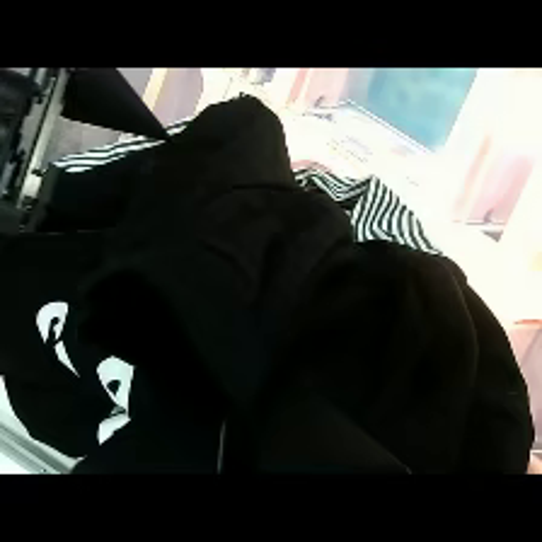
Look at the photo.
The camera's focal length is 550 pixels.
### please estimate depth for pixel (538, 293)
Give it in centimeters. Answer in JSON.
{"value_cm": 43.4}

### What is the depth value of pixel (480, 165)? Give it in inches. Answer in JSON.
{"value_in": 18.0}

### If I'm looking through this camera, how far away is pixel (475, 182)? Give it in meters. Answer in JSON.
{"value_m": 0.457}

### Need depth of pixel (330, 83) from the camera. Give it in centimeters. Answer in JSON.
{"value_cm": 51.0}

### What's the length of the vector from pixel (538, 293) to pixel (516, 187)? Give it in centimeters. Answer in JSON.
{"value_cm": 8.7}

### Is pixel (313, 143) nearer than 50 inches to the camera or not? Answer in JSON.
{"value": true}

